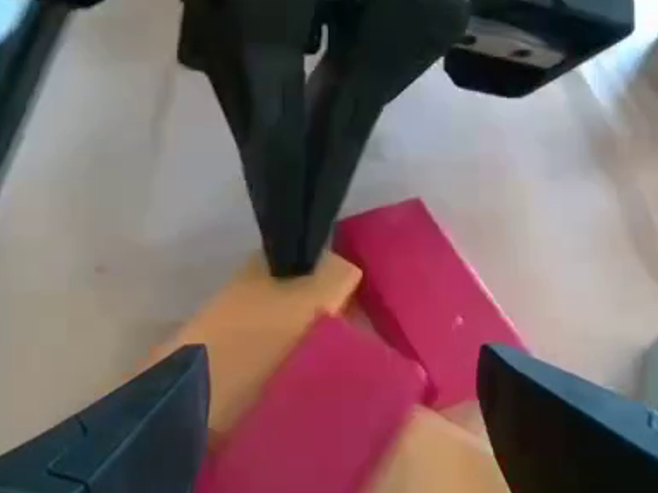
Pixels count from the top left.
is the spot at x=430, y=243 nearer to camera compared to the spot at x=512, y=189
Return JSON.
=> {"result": true}
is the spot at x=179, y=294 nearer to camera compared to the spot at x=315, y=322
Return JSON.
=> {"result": false}
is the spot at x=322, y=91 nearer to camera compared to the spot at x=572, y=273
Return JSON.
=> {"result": true}
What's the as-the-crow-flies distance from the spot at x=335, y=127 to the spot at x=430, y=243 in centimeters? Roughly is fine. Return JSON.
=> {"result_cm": 4}
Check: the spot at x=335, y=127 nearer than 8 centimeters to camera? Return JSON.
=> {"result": false}
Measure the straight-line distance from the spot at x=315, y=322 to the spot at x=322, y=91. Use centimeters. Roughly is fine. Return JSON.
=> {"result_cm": 7}
